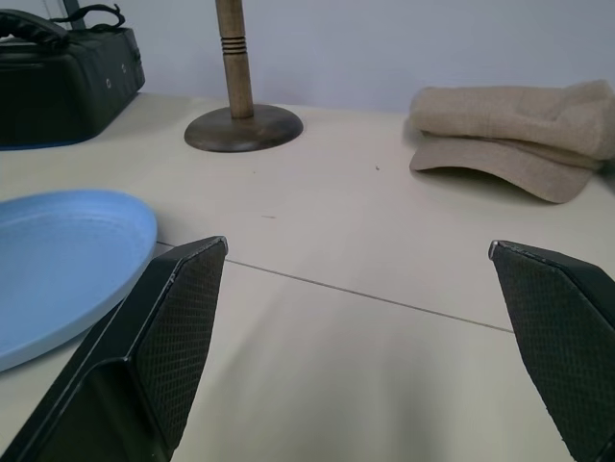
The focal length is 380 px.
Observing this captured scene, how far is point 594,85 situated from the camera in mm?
375

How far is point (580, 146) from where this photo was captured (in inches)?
13.16

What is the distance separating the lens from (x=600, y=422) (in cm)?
6.3

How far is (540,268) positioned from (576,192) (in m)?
0.327

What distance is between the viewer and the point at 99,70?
510mm

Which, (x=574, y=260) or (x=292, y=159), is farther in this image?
(x=292, y=159)

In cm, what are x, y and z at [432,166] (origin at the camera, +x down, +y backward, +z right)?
(-5.9, -35.7, 12.3)

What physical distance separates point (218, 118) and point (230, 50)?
9.1 centimetres

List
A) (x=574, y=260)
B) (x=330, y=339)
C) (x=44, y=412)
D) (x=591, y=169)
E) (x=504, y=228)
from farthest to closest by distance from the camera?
(x=591, y=169)
(x=504, y=228)
(x=330, y=339)
(x=574, y=260)
(x=44, y=412)

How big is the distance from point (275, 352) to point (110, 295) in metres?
0.104

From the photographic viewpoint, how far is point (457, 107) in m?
0.366

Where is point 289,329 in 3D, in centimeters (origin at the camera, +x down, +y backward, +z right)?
(5.8, -22.3, -0.7)

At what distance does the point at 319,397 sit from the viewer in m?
0.184

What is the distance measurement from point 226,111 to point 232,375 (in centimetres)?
41.9

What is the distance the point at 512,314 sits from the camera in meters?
0.093

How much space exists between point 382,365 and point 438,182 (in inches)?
8.95

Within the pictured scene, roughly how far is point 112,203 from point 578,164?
0.418 meters

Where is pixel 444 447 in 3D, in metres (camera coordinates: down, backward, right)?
(0.093, -0.161, 0.061)

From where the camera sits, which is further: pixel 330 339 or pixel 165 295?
pixel 330 339

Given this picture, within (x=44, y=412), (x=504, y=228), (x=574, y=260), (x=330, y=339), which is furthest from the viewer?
(x=504, y=228)

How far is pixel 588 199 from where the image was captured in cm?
33.5

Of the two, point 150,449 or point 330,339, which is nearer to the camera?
point 150,449

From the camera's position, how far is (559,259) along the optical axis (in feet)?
0.258
